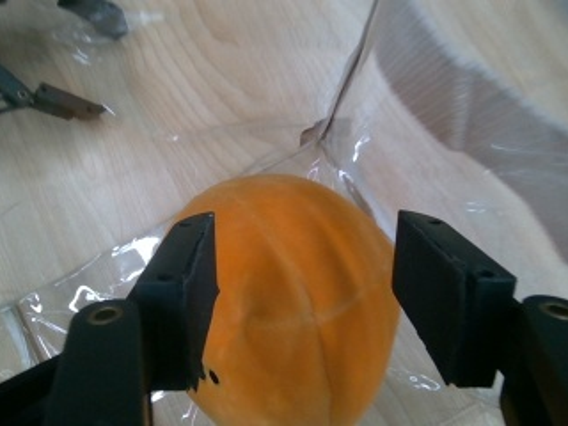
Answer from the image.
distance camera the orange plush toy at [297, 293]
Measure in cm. Its depth is about 13.0 centimetres.
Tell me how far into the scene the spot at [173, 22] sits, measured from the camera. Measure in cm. Approximately 27.7 centimetres.
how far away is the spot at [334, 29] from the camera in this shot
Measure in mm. It's roughly 281 millimetres from the lens.
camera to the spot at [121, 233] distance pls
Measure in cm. Somewhere near 25.5 centimetres.
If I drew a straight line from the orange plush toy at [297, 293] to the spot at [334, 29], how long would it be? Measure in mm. About 223 millimetres apart.
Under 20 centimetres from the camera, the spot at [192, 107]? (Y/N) N
